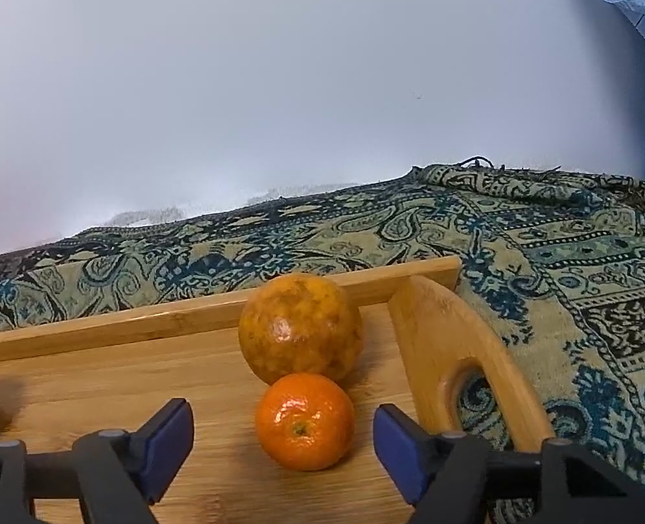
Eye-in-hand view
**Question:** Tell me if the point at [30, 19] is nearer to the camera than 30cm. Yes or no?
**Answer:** No.

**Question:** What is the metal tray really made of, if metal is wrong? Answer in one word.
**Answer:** Wood

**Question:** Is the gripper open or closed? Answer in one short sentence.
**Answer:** The gripper is open.

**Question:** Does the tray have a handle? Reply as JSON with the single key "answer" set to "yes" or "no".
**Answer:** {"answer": "yes"}

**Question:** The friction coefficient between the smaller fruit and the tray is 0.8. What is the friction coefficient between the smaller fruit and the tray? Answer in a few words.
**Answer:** It is 0.8.

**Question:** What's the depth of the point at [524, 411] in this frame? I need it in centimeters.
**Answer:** 14

